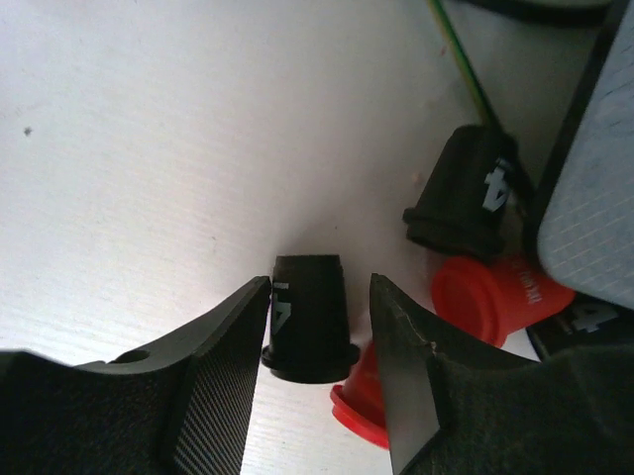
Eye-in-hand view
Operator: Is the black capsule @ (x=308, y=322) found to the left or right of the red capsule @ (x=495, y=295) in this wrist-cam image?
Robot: left
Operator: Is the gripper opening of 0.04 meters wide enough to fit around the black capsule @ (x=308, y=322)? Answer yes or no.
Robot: yes
